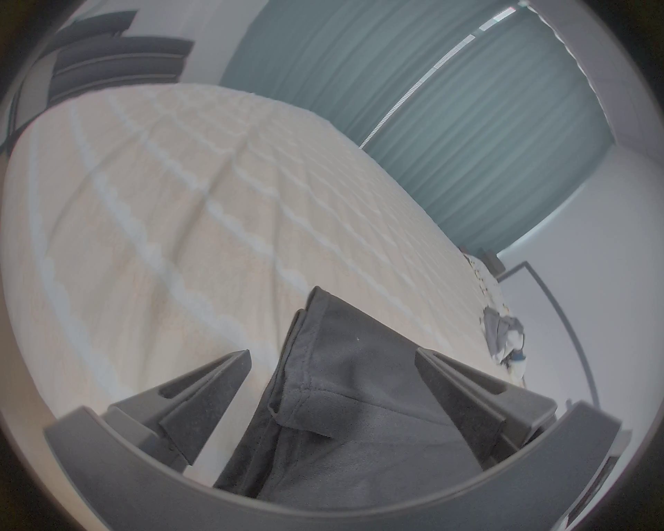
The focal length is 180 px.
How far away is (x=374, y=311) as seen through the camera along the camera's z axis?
0.210m

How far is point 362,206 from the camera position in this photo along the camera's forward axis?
376 millimetres

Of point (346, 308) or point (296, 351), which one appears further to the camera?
point (346, 308)

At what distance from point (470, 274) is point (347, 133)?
1400 millimetres

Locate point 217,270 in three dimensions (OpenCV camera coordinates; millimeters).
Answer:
(-88, 4, 125)

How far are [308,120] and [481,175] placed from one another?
1442 millimetres

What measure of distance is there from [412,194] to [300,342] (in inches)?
64.50

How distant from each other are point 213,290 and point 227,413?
8.3cm

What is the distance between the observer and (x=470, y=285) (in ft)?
2.514

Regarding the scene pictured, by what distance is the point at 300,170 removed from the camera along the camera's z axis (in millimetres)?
298

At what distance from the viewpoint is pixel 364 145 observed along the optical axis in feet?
4.247

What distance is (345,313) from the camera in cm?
16.7

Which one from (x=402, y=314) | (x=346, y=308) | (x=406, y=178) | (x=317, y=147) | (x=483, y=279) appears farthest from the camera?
(x=406, y=178)

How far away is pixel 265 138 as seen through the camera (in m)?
0.294

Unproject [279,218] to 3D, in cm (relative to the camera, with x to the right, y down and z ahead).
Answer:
(-5.8, -5.4, 19.7)

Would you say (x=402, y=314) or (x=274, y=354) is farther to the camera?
(x=402, y=314)

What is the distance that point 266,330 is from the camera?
12.5 cm

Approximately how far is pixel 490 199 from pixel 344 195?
5.517ft

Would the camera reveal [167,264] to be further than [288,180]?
No

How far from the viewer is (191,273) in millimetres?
111

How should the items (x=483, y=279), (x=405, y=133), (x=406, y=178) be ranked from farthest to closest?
1. (x=406, y=178)
2. (x=405, y=133)
3. (x=483, y=279)

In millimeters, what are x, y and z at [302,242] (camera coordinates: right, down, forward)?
(-32, -27, 200)

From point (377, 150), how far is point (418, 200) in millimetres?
556
